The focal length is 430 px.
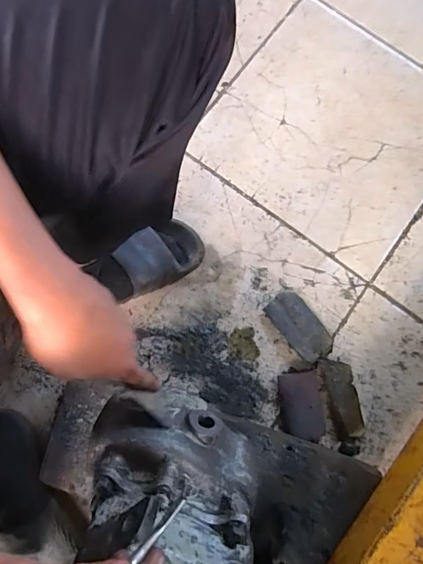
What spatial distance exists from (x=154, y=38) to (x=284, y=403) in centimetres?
52.6

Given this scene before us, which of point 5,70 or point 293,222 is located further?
point 293,222

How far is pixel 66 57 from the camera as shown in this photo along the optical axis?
0.336m

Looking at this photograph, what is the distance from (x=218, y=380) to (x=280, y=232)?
0.854ft

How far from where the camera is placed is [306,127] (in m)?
0.741

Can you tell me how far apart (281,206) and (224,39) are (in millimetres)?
386

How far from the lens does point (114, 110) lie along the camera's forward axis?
349mm

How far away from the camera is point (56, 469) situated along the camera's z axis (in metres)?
0.578

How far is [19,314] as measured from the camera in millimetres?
322

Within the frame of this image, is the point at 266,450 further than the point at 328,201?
No

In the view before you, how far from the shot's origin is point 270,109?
746 mm

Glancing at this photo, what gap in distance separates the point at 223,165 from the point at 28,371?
17.93 inches

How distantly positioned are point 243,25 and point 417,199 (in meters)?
0.434

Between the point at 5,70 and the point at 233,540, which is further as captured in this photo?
the point at 233,540

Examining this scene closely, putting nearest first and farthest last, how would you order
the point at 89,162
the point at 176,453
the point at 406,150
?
the point at 89,162 → the point at 176,453 → the point at 406,150

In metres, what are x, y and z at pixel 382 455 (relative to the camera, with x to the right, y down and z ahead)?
(0.259, 0.263, 0.652)

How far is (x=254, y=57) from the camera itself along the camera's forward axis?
0.761 metres

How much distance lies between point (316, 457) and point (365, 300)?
257 millimetres

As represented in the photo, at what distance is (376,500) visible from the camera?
53.8 cm

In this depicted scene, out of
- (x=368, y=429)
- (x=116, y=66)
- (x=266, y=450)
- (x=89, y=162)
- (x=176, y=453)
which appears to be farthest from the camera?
(x=368, y=429)

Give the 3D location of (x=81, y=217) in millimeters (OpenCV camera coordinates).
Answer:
(-129, -63, 426)

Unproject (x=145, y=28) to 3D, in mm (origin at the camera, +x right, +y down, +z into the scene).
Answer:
(-49, -189, 321)

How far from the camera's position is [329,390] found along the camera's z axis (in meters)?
0.665
